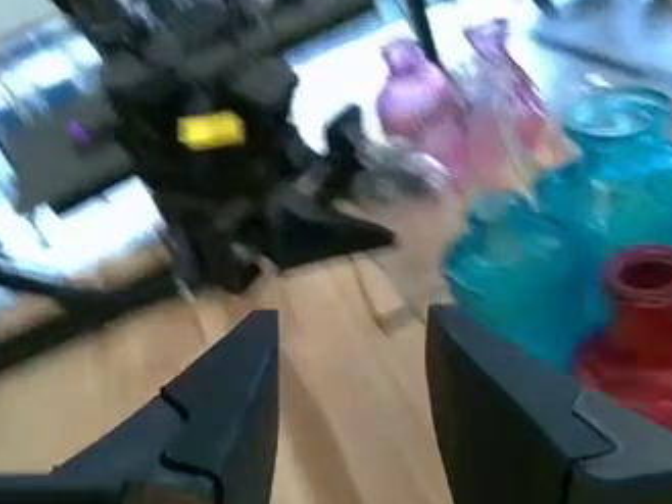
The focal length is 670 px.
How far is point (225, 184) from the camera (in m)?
0.446
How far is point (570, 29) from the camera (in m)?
3.213
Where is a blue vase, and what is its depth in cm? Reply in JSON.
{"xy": [515, 282], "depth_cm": 29.7}
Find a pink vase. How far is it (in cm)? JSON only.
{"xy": [421, 105], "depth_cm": 48.1}
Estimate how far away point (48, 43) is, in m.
3.238
